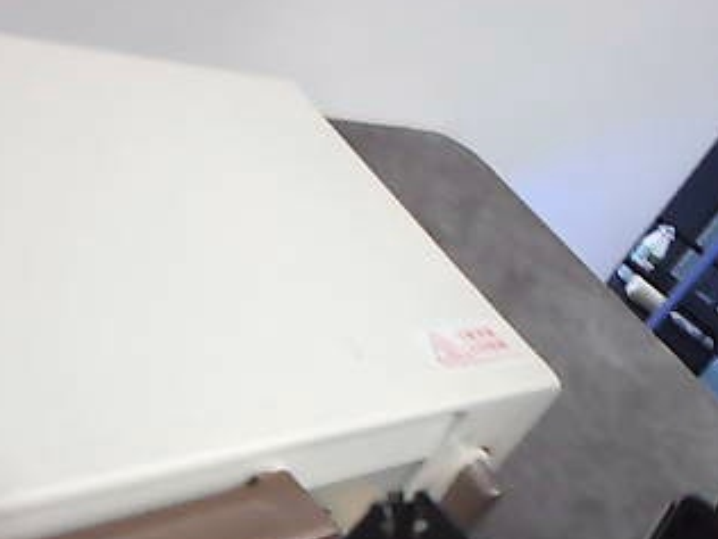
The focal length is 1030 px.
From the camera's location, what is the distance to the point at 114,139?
1.231ft

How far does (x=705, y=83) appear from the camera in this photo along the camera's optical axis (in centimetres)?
139.1

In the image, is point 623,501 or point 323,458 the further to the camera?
point 623,501

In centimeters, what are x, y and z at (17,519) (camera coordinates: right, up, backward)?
(-7.6, -5.6, -23.1)

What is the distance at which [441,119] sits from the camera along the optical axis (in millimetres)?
1108

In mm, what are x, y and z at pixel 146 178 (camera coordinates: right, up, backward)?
(-74, 31, -364)

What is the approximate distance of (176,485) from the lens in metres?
0.264

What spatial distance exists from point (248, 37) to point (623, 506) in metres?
0.475

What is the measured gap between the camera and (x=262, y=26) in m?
0.857

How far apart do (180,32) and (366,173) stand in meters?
0.403

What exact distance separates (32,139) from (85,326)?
92mm

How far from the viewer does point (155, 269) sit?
12.74 inches

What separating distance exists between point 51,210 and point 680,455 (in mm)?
654

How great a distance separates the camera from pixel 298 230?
0.388 metres

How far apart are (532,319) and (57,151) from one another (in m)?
0.608

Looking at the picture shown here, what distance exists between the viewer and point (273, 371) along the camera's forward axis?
310 millimetres

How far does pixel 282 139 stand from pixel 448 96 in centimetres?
66.3

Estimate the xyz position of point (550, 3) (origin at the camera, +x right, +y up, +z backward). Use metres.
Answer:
(0.198, 0.273, -1.069)

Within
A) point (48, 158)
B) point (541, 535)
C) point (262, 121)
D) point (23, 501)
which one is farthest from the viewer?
point (541, 535)

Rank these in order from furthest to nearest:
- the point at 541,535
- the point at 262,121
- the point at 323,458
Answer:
1. the point at 541,535
2. the point at 262,121
3. the point at 323,458

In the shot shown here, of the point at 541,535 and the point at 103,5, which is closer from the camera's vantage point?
the point at 541,535

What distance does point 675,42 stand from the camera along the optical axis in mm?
1274

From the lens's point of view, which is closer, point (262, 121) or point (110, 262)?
point (110, 262)
